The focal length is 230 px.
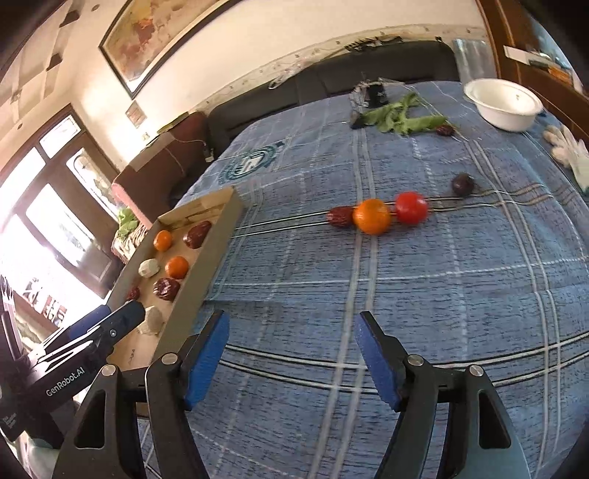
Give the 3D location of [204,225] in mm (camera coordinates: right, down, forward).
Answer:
(-119, -40, 295)

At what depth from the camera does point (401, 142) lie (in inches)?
9.95

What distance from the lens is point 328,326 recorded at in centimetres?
15.9

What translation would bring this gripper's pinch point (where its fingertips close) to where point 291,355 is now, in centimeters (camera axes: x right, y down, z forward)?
(-0.1, 3.8, 2.7)

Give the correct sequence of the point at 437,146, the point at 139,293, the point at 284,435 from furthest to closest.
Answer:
the point at 139,293
the point at 437,146
the point at 284,435

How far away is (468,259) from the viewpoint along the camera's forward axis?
13.6 centimetres

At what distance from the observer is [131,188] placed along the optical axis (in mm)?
1192

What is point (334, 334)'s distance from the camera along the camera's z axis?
15.3cm

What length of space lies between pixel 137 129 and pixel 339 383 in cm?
304.4

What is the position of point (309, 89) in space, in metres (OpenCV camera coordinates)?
(0.110, -0.958, 1.063)

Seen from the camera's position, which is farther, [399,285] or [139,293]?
[139,293]

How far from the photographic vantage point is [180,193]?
138.1 cm

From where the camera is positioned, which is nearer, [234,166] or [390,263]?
[390,263]

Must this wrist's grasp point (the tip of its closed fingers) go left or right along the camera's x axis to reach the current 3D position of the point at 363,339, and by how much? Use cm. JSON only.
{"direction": "right", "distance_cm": 3.3}

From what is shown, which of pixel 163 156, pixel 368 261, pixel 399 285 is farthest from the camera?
pixel 163 156

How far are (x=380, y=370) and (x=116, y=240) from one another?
281.0 cm

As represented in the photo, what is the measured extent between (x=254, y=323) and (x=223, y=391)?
2.62 inches

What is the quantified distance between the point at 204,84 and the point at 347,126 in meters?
1.767

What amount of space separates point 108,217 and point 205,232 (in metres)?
3.372

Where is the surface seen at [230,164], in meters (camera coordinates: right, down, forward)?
(-0.141, -0.210, 0.490)

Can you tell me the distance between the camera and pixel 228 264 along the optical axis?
255 mm

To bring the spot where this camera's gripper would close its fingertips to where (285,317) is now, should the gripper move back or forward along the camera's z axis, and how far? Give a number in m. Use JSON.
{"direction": "forward", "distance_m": 0.051}

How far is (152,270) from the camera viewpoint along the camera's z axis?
0.982ft

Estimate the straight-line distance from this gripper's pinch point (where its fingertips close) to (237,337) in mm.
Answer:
83

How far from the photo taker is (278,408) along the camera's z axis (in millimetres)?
131

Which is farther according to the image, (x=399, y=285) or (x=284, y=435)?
(x=399, y=285)

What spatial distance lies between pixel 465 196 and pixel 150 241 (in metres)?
0.477
